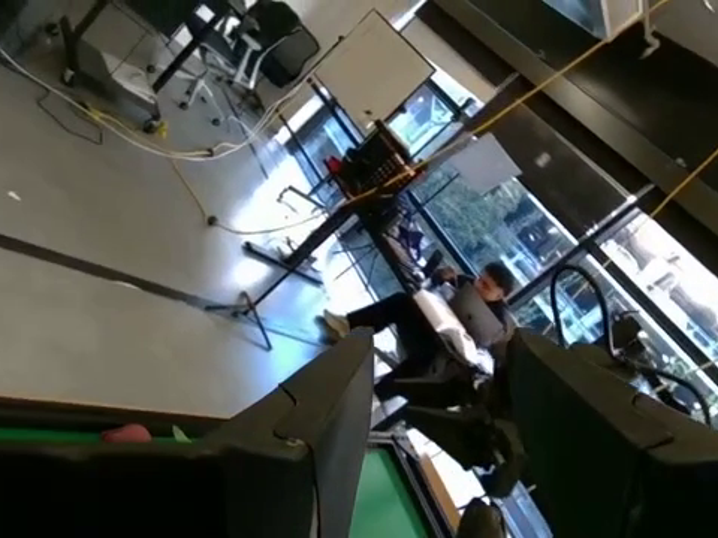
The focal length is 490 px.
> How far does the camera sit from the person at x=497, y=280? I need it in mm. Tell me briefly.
Looks like 2537 millimetres.
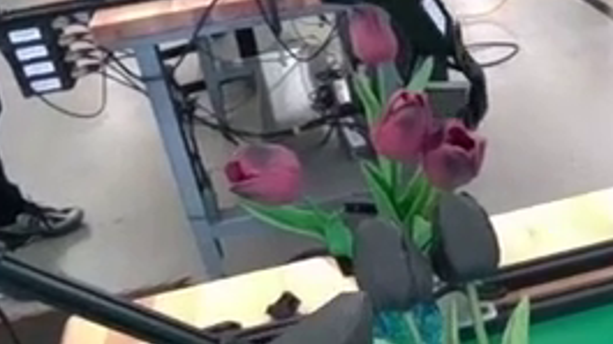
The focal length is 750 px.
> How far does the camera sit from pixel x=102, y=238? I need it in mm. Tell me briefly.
Looks like 2560 millimetres.
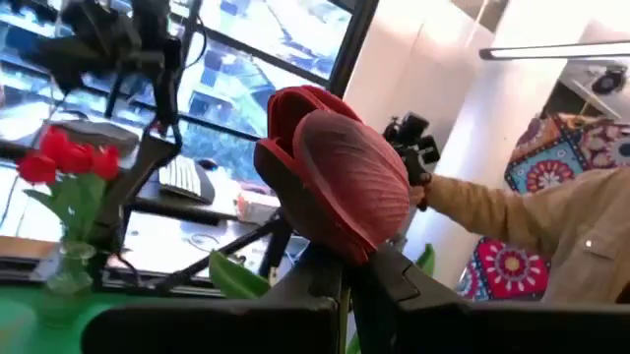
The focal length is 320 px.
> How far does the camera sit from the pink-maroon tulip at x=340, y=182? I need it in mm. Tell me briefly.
Looks like 85 millimetres.
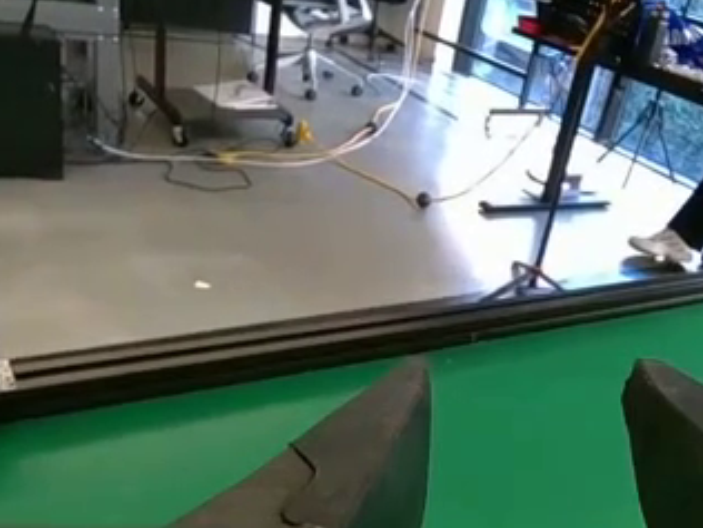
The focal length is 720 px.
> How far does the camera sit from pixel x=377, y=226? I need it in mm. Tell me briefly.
Looks like 2629 millimetres.
